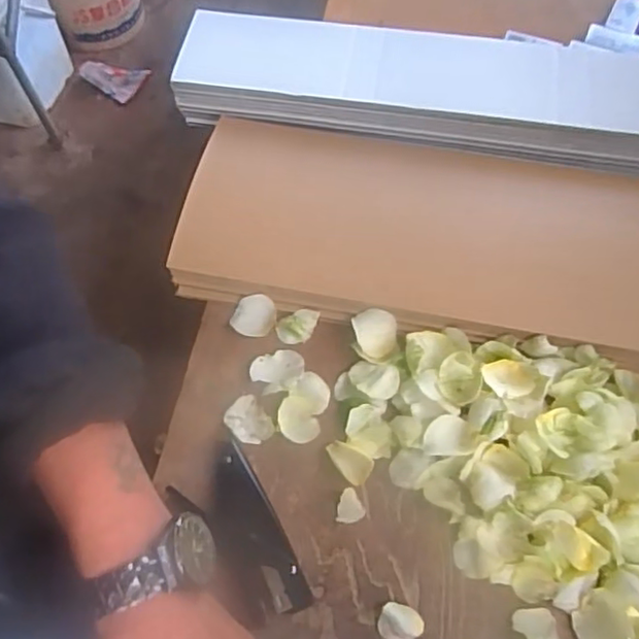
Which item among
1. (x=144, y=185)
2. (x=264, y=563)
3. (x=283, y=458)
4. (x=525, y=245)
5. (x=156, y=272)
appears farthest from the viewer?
(x=144, y=185)

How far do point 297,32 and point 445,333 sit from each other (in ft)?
1.26

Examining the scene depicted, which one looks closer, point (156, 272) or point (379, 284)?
point (379, 284)

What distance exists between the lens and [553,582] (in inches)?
20.38

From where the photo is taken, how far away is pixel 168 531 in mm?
326

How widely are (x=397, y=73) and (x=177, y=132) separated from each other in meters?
1.05

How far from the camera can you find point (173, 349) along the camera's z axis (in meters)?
1.35

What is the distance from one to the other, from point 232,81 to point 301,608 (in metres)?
0.53

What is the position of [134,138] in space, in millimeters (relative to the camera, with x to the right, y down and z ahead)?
(-480, -464, 1635)

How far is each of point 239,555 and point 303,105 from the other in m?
0.47

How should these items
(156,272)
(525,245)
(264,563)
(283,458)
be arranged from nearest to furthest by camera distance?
(264,563)
(283,458)
(525,245)
(156,272)

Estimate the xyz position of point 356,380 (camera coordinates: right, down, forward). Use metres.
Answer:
(0.034, 0.059, 0.598)

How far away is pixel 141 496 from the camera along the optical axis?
33.2cm

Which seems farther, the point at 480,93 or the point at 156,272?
the point at 156,272

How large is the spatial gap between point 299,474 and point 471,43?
0.52 meters

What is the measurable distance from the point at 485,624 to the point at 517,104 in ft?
1.67

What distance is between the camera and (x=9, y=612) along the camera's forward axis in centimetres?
27.8

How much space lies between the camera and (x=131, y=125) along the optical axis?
1.67 metres

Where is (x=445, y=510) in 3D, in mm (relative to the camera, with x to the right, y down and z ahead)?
(110, 169, 552)

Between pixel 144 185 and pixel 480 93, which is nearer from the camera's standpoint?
pixel 480 93

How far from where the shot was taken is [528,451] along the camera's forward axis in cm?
54.6

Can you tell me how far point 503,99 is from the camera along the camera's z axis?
2.245ft

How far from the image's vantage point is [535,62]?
723 millimetres
